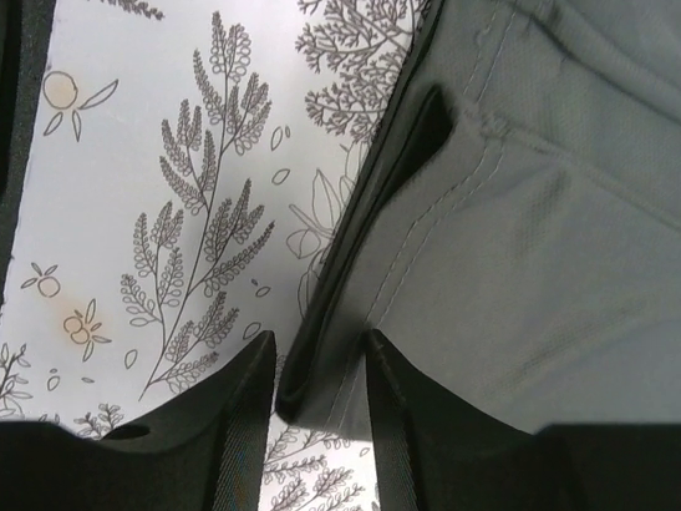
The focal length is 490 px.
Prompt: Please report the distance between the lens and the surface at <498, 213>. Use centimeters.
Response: Maybe 14.9 cm.

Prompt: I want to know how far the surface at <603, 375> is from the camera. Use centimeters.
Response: Roughly 18.1 cm.

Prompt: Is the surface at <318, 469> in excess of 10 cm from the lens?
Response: yep

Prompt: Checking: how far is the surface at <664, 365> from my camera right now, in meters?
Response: Around 0.186 m.

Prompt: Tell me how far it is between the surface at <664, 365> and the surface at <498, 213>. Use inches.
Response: It's about 3.9 in.

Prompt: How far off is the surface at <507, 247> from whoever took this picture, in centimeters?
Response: 15.4 cm from the camera.

